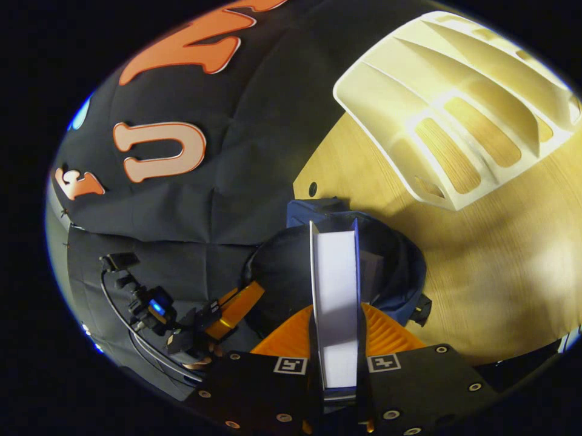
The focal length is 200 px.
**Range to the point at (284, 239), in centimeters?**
25.8 centimeters

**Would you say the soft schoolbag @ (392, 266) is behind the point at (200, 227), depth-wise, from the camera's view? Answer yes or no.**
no

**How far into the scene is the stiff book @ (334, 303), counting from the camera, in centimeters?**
11.0 centimeters

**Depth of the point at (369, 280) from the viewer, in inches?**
11.9 inches

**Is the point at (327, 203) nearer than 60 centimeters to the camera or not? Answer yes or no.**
yes

